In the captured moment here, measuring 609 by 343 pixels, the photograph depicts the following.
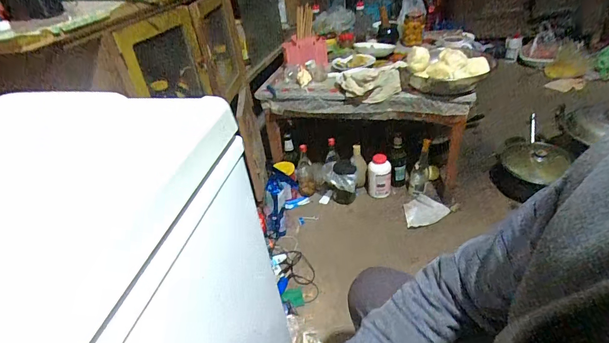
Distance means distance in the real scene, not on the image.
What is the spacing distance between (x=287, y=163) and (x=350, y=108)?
14.92 inches

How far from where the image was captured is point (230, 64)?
4.128 feet

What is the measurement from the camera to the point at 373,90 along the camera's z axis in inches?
49.15

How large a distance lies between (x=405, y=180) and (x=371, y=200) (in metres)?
0.203

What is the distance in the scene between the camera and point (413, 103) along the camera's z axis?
124.2cm

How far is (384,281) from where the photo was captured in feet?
2.174

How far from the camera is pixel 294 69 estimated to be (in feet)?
5.265

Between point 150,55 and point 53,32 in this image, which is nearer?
point 53,32

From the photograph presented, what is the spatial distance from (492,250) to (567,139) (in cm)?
139.9

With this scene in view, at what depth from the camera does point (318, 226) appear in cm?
136.6

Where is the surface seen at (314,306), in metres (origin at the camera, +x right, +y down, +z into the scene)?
(0.033, 0.433, 1.124)

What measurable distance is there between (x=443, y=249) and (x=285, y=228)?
61.6cm

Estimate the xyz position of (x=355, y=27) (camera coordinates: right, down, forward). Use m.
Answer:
(0.269, -0.763, 1.865)

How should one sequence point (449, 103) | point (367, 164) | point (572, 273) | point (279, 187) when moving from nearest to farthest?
point (572, 273) → point (449, 103) → point (279, 187) → point (367, 164)

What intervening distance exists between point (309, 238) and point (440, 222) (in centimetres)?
51.5

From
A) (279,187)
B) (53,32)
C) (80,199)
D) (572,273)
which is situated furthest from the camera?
(279,187)

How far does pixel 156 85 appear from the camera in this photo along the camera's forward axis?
3.266 ft

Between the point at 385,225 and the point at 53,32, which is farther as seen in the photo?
the point at 385,225

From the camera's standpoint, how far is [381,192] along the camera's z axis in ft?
4.878

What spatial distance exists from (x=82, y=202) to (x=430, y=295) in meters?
0.463

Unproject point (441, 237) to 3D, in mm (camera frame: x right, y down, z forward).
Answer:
(533, 258, 1369)

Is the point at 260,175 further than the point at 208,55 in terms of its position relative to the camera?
Yes

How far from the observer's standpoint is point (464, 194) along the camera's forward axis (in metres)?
1.449
